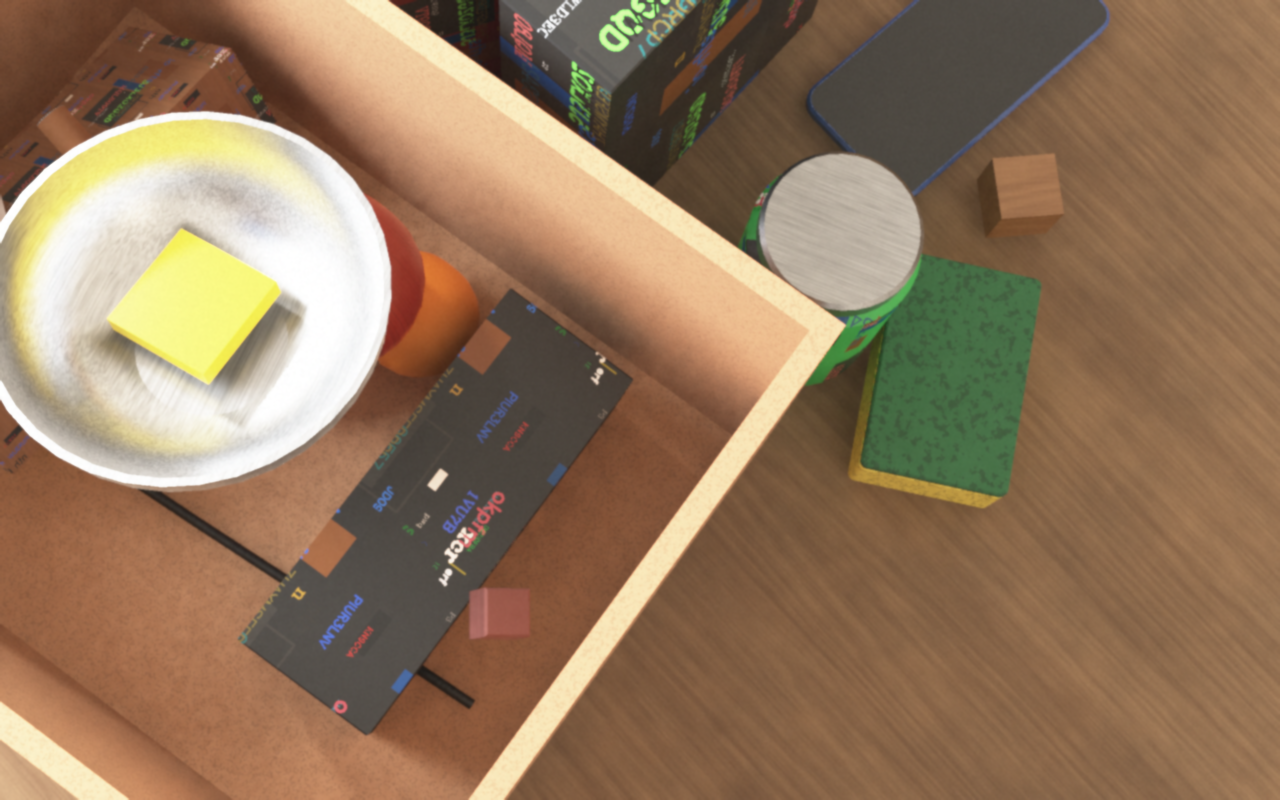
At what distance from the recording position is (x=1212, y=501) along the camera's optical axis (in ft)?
2.917

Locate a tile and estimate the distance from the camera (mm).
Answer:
[194,306], 713 mm

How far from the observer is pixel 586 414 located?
79.6 centimetres

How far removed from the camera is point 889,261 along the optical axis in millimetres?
759

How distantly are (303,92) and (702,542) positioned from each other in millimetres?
289

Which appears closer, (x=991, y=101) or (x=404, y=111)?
(x=404, y=111)

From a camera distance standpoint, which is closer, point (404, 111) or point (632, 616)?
point (632, 616)

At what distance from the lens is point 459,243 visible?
0.890 meters

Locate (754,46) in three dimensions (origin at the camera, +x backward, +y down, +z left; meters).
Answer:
(-0.860, -0.171, -0.056)

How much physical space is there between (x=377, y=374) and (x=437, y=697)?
160mm

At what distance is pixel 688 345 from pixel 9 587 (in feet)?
1.126

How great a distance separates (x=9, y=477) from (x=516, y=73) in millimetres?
320

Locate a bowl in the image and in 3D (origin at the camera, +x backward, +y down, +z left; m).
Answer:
(115, 241), at (-0.727, -0.065, 0.215)

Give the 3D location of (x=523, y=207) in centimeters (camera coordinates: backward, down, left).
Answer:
(-76.9, -8.3, 5.1)

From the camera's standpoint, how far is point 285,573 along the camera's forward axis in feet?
2.774

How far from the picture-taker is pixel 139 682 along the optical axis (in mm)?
833

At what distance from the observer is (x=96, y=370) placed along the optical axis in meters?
0.716

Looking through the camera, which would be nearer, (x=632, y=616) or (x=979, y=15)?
(x=632, y=616)

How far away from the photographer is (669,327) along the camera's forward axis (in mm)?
784
